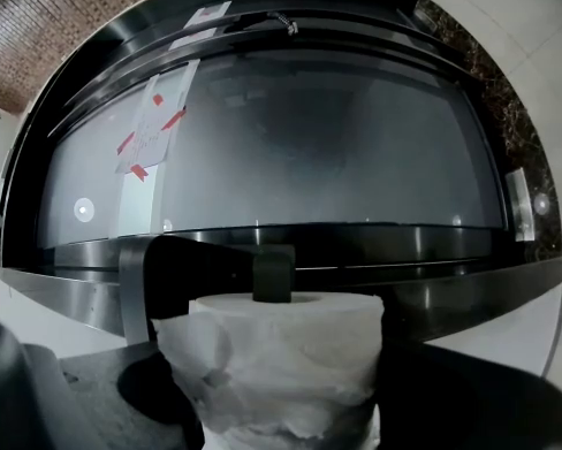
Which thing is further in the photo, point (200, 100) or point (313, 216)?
point (200, 100)

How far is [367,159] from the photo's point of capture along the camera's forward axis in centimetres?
42.5

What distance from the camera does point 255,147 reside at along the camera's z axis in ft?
1.485

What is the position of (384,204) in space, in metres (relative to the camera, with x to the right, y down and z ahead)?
(0.257, -0.058, 0.399)

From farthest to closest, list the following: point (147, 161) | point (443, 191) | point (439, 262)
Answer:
point (147, 161) → point (443, 191) → point (439, 262)

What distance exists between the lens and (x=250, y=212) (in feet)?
1.374

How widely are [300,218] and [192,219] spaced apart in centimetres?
27.2

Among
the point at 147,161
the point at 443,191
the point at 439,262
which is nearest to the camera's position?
the point at 439,262

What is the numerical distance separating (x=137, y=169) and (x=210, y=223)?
348 millimetres

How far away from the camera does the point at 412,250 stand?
35.5 centimetres

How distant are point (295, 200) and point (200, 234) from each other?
244 millimetres

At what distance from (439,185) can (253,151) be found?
53.3 cm

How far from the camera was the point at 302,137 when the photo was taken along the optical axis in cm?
44.9

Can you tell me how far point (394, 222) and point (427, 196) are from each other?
146 mm

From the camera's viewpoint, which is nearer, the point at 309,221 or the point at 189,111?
the point at 309,221

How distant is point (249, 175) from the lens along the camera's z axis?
1.437 ft

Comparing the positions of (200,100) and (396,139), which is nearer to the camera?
(396,139)

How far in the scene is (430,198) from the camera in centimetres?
39.3

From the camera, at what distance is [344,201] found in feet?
1.335

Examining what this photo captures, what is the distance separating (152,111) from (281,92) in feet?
1.562

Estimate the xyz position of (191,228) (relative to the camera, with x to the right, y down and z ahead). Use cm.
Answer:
(-22.9, 0.5, 42.2)

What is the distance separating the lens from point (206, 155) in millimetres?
460

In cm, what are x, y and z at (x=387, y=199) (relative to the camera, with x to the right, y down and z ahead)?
(26.8, -7.1, 40.1)
